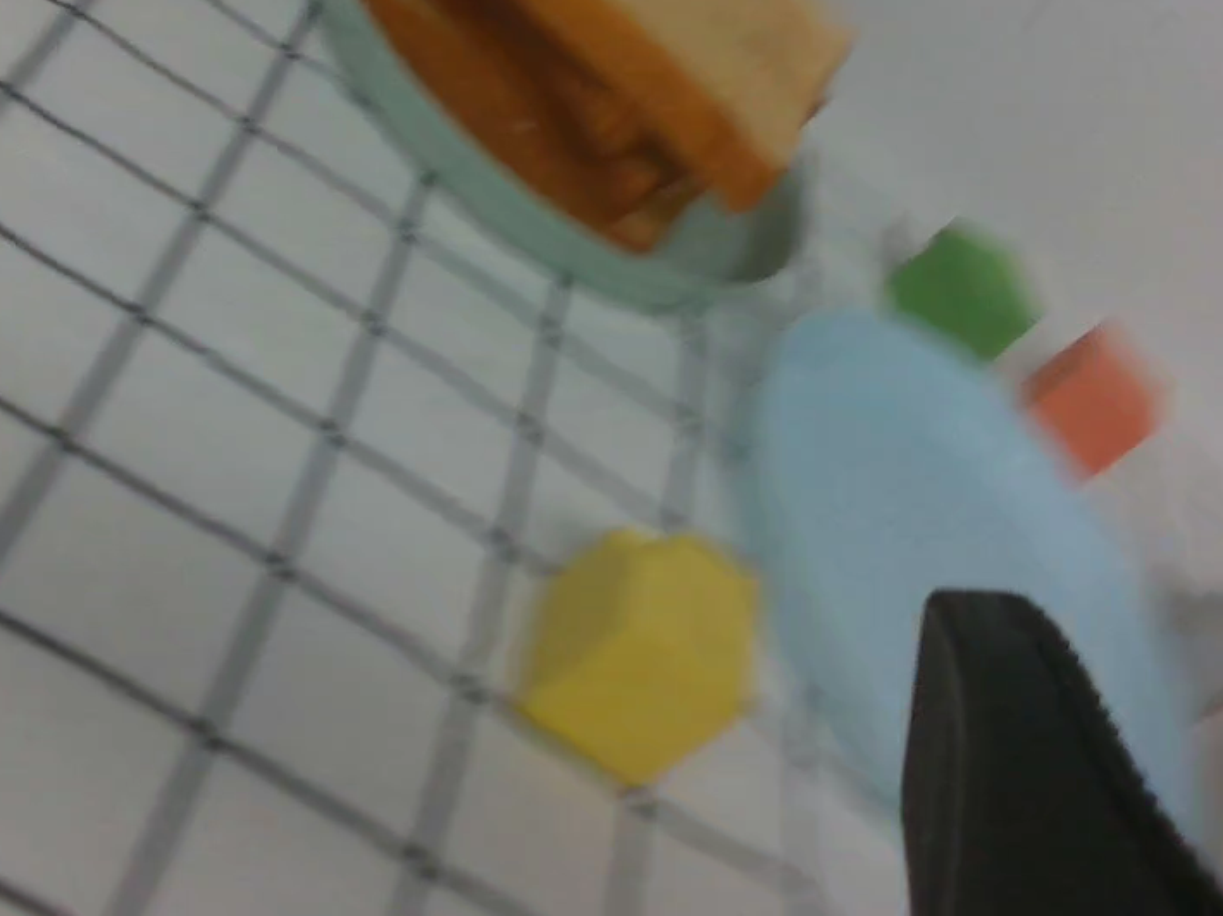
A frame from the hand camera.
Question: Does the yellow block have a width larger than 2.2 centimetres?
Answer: Yes.

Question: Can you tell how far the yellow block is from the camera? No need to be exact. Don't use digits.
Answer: Thirty centimetres.

